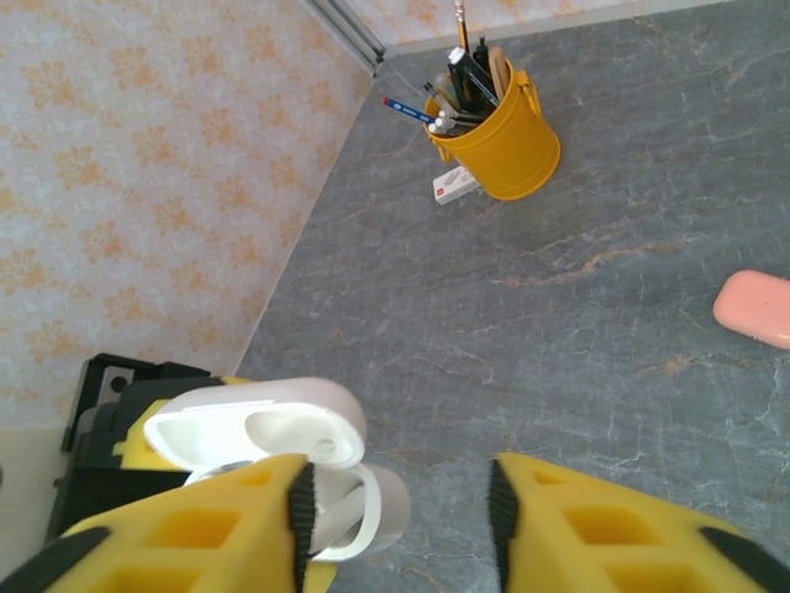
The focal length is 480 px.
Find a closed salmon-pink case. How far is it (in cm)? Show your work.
Position in the image: (756, 307)
Edges: (748, 336), (765, 273)
Size in pixels = sqrt((765 - 748)^2 + (336 - 273)^2) = 65 px
Real size ≈ 4.6 cm
Distance = focal length * real size / size in pixels = 480 * 4.6 / 65 = 34.0 cm
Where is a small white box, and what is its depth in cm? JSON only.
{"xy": [454, 185], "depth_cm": 55.3}
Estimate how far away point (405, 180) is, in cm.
63.6
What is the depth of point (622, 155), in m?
0.45
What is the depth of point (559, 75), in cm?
53.8
